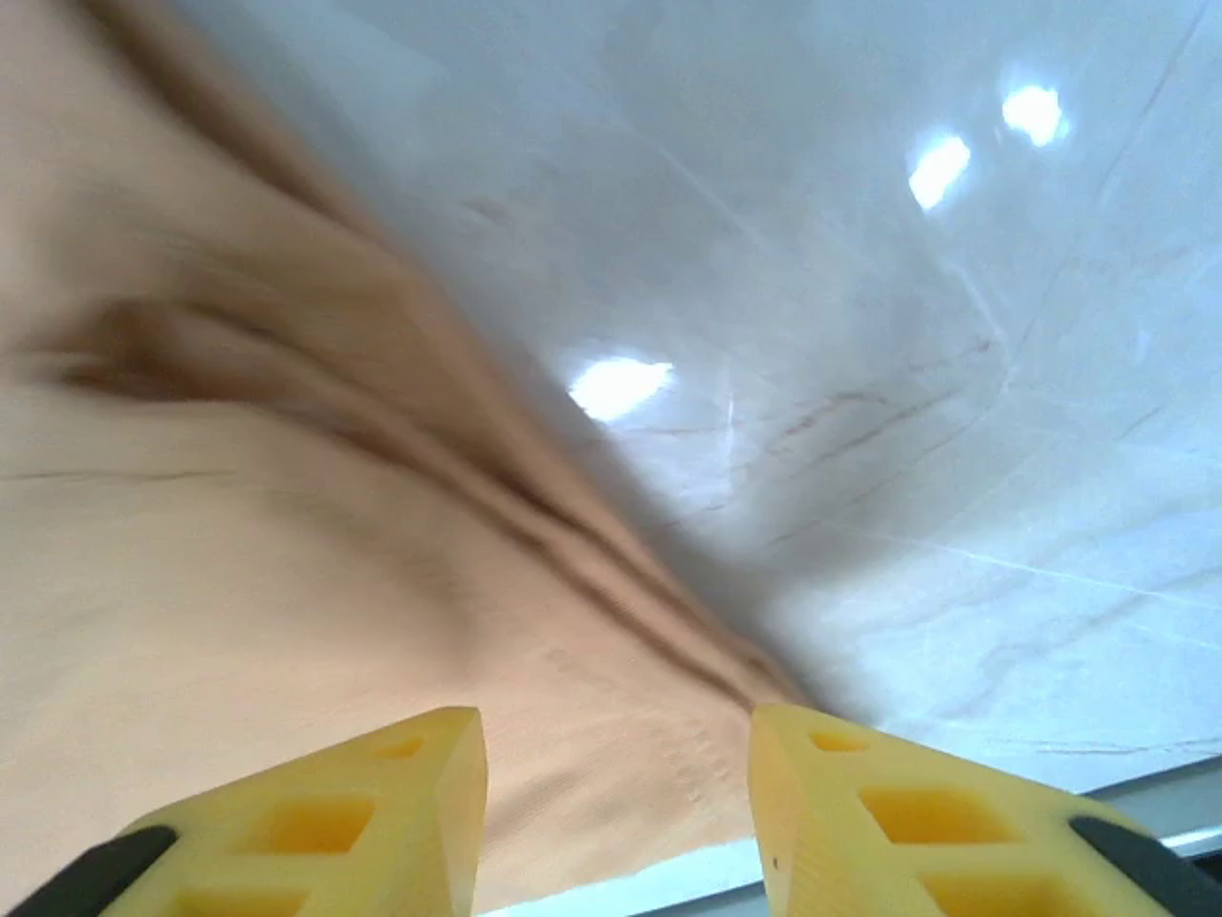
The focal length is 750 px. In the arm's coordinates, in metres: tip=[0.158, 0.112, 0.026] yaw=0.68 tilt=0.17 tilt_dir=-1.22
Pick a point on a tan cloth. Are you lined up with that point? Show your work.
Tan cloth: pixel (291, 526)
Where the gripper would land: (618, 649)
Offset right in the image ≈ -0.040 m
Offset up in the image ≈ 0.023 m
Image right, in the arm's axes = (cos(yaw), sin(yaw)) = (cos(0.68), sin(0.68)) = (0.778, 0.629)
Image up, in the arm's axes = (-sin(yaw), cos(yaw)) = (-0.629, 0.778)
Move = offset right * image right + offset up * image up = -0.040 * (0.778, 0.629) + 0.023 * (-0.629, 0.778) = (-0.046, -0.007) m
Target = tip + move = (0.158, 0.112) + (-0.046, -0.007) = (0.112, 0.105) m
Length of the move = sqrt((-0.046)^2 + (-0.007)^2) = 0.047 m
Lined up (within 0.02 m)? 0.047 >= 0.02, so no
